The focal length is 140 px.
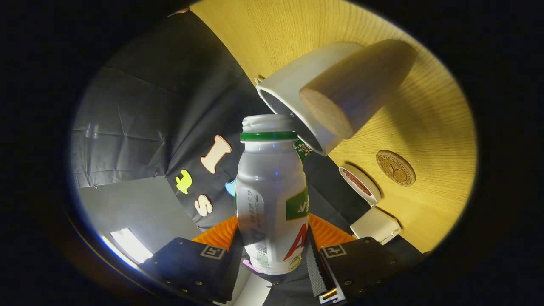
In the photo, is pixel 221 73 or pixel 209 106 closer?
pixel 221 73

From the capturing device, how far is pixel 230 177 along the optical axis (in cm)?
88.8

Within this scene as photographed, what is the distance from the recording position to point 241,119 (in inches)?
32.77

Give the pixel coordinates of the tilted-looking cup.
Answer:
(306, 94)

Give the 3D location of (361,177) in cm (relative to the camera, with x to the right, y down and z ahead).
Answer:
(22.1, 5.8, 31.2)

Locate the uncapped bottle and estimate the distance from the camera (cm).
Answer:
(272, 199), 8.0 cm

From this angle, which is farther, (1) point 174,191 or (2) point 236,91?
(1) point 174,191

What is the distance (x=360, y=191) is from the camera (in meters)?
0.440

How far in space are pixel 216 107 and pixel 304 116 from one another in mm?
951

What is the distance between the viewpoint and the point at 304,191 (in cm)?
9.2

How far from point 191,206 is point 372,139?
1.322 metres

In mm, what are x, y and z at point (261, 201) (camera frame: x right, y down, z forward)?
(-9, 30, 81)

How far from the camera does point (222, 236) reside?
8.6 centimetres

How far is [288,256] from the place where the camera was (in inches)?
3.68

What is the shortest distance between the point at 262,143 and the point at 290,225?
0.216ft

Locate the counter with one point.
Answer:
(424, 106)

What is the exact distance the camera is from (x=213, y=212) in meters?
0.956

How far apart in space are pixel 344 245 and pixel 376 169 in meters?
0.262

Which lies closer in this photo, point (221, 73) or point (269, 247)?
point (269, 247)

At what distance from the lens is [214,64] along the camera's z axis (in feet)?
1.881
